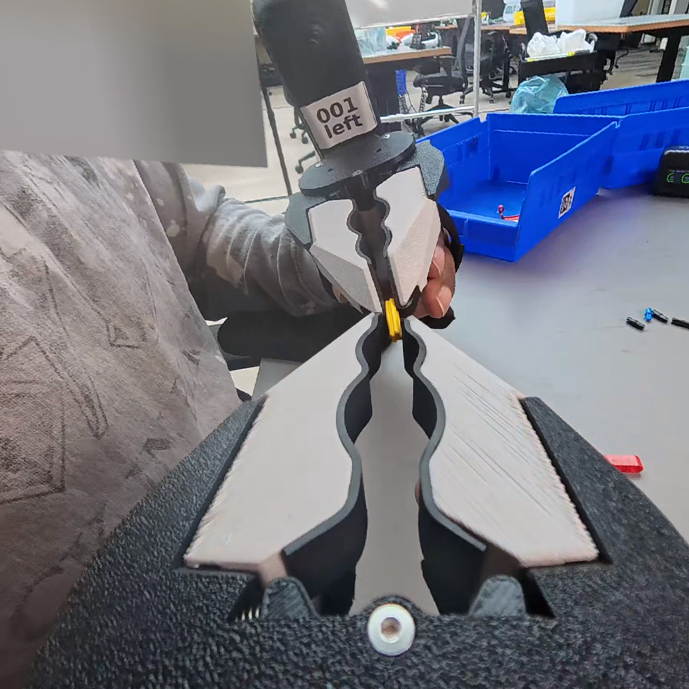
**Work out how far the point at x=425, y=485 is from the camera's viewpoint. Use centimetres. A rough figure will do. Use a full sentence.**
The point at x=425, y=485 lies at roughly 7 centimetres from the camera.

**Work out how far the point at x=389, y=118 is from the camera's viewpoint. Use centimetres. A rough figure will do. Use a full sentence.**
The point at x=389, y=118 is at a depth of 237 centimetres.

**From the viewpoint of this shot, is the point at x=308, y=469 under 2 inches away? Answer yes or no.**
no

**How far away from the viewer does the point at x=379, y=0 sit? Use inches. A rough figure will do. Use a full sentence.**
Measured from the camera, the point at x=379, y=0 is 83 inches away.

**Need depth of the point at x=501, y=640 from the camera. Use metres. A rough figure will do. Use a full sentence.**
The distance between the lens and the point at x=501, y=640 is 0.05 metres.

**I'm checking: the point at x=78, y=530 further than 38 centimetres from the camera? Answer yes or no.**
no

